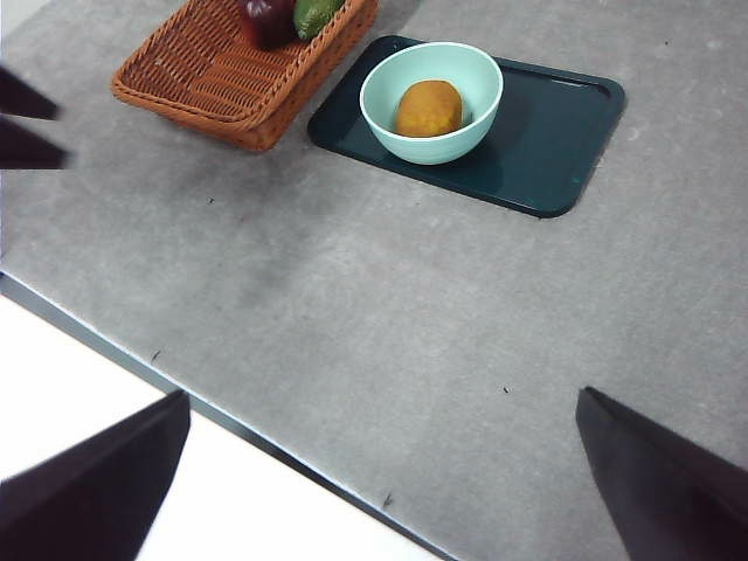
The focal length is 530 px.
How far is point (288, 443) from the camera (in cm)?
37.0
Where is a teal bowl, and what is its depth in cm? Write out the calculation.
Pixel: (465, 67)
Edges: (373, 132), (500, 69)
Apparent span = √((500 - 373)² + (132 - 69)²) = 142 px
True span ≈ 11.9 cm
Distance = focal length · true span / apparent span = 530 · 11.9 / 142 = 44.4 cm
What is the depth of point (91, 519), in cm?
8.8
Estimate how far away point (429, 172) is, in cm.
47.2
